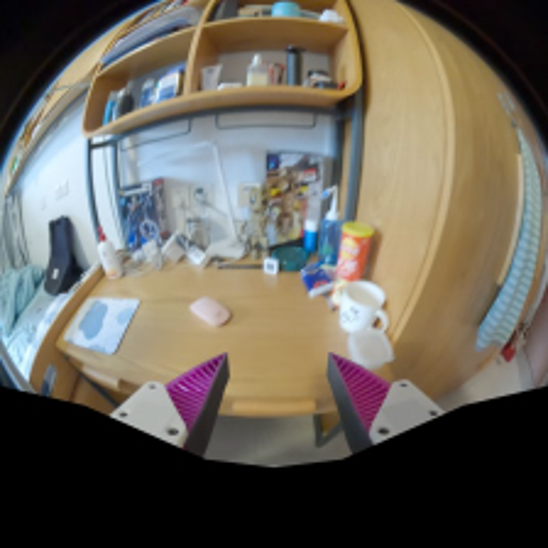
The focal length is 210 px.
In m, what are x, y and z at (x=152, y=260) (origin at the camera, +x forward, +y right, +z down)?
(0.753, -0.483, -0.051)

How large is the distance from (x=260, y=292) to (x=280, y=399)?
32.7cm

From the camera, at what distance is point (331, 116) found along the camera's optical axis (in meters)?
0.517

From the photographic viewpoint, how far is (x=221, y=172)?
2.176 ft

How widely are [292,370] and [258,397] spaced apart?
3.48 inches

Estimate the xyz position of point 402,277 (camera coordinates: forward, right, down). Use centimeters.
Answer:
(37.5, 25.6, 0.9)

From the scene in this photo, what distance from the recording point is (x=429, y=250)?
0.289 metres

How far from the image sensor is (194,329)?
0.478 m

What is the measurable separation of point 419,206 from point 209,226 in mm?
730

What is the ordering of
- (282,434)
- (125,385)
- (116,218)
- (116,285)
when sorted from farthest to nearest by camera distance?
(282,434) → (116,218) → (116,285) → (125,385)

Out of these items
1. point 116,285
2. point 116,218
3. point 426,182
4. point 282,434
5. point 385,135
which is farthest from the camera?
point 282,434

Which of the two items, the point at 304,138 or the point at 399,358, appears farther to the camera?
the point at 304,138

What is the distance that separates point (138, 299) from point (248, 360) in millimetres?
404

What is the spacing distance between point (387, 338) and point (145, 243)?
3.024ft

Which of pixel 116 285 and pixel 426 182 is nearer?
pixel 426 182

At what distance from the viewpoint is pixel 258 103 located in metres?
0.487

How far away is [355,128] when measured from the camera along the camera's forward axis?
459 mm

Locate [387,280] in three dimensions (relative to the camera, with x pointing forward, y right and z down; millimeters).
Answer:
(433, 254, 15)

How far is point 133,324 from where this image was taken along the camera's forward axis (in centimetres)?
47.1

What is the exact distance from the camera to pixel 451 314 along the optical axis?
35.5cm

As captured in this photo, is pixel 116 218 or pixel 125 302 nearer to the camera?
pixel 125 302

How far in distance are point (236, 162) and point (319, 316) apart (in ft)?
1.993

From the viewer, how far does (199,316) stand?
1.679 ft
